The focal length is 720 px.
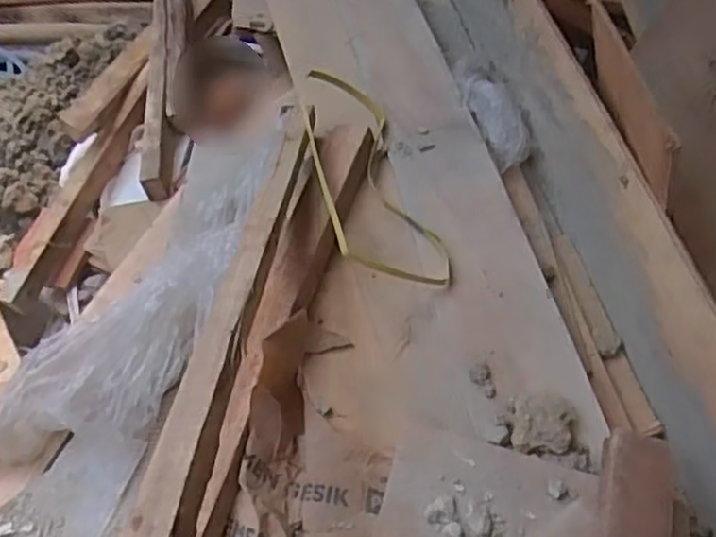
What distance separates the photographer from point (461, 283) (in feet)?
2.914

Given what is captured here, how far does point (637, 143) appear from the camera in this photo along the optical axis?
816mm

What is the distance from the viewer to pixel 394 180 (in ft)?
3.299

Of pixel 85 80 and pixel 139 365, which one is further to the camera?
pixel 85 80

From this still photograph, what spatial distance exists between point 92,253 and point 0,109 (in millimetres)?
527

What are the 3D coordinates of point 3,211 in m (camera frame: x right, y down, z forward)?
(-0.768, -0.124, 1.566)

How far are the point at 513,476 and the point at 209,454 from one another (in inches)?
12.15

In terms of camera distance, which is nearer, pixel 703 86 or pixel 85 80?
pixel 703 86

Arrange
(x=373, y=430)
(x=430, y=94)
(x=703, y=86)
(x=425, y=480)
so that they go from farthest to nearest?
1. (x=430, y=94)
2. (x=703, y=86)
3. (x=373, y=430)
4. (x=425, y=480)

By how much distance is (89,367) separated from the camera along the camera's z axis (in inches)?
33.94

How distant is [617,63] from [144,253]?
0.730 m

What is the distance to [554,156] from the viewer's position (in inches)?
40.96

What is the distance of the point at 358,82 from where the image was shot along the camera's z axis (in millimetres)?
1172

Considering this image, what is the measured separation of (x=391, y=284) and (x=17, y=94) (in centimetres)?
120.5

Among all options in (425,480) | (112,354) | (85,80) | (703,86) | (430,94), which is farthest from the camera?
(85,80)

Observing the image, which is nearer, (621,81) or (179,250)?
(621,81)

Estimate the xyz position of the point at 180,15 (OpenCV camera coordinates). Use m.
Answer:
(-0.390, -0.557, 1.595)

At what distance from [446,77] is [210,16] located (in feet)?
2.636

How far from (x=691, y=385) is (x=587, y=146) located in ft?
1.087

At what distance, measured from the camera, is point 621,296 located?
89.5 cm

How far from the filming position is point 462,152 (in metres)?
1.014

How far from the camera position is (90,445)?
86.3 centimetres

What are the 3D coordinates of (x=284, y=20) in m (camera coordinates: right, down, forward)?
(-0.133, -0.451, 1.316)
